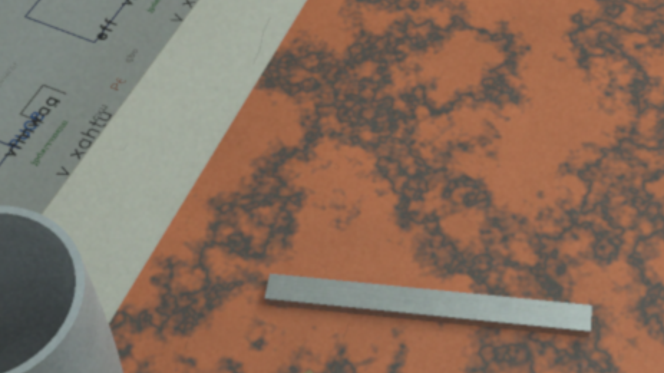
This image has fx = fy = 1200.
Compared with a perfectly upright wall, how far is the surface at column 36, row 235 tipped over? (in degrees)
0
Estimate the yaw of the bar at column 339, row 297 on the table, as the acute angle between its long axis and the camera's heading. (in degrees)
77
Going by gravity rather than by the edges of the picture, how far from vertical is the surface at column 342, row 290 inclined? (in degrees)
90
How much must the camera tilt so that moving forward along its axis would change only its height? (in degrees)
34
